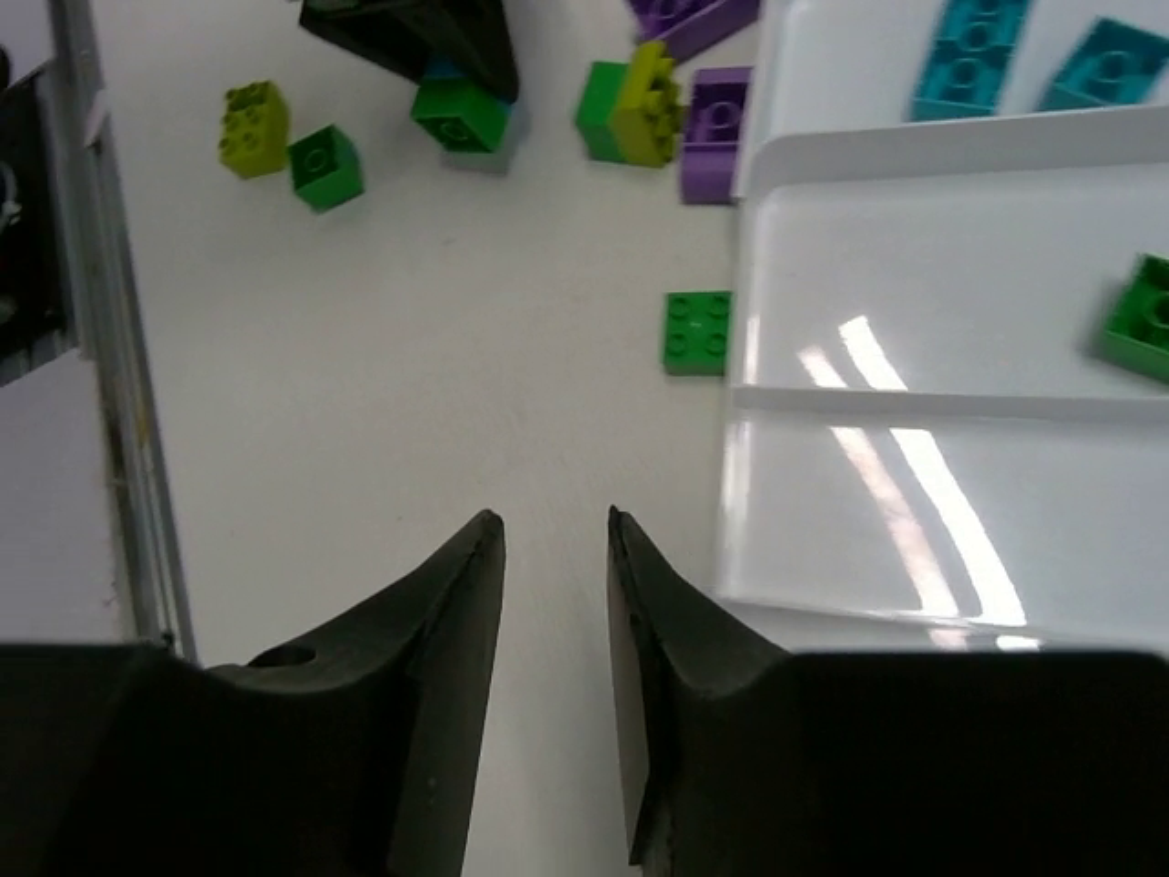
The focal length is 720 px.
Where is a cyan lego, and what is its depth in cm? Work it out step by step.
Pixel: (979, 31)
Opposite edges: (934, 47), (1007, 72)
Size in pixels = sqrt((1007 - 934)^2 + (72 - 47)^2) = 77 px
Real size ≈ 3.0 cm
Distance from the camera = focal length * real size / size in pixels = 720 * 3.0 / 77 = 28.1 cm
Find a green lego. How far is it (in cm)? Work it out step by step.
Pixel: (696, 329)
Opposite edges: (697, 293), (697, 375)
Size in pixels = 375 - 293 = 82 px
Real size ≈ 3.5 cm
Distance from the camera = focal length * real size / size in pixels = 720 * 3.5 / 82 = 30.7 cm
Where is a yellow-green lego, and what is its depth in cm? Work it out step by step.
Pixel: (252, 145)
Opposite edges: (253, 83), (253, 176)
Size in pixels = 176 - 83 = 93 px
Real size ≈ 5.2 cm
Distance from the camera = focal length * real size / size in pixels = 720 * 5.2 / 93 = 40.3 cm
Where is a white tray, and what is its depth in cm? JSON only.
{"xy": [939, 466], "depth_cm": 27.4}
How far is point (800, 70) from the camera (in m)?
0.324
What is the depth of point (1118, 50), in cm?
26.6
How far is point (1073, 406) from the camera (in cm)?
25.4
